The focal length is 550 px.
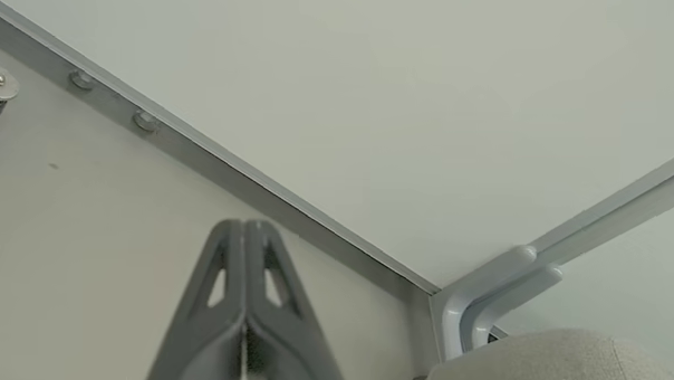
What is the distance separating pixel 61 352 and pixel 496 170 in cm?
63.3

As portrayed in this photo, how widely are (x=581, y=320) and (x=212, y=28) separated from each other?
80.3cm

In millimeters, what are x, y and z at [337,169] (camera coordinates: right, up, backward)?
(-1, 30, -833)

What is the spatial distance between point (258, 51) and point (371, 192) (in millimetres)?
279

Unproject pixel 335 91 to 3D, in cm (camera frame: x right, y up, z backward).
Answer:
(-0.5, 13.1, -75.6)

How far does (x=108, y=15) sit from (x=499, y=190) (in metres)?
0.601

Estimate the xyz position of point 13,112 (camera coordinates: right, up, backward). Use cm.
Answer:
(-43.6, 11.1, -68.3)

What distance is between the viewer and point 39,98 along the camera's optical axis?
0.729 metres

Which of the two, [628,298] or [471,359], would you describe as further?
[628,298]

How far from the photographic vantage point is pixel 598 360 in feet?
2.040

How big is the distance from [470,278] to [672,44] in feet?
1.412

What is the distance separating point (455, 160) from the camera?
32.48 inches

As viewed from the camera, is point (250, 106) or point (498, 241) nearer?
point (250, 106)

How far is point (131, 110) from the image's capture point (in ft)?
2.807

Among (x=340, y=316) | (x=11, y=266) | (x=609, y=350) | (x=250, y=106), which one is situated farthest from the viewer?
(x=340, y=316)

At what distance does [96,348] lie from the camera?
0.558 meters

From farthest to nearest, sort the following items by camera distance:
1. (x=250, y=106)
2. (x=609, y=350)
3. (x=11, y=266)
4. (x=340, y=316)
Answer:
(x=340, y=316) → (x=250, y=106) → (x=609, y=350) → (x=11, y=266)

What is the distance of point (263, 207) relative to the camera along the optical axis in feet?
3.061

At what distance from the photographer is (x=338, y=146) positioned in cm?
81.2

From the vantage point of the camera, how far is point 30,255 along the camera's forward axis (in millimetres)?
571

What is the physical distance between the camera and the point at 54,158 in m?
0.686

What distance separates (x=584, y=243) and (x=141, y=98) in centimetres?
70.9

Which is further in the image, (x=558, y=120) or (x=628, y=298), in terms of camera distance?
(x=628, y=298)
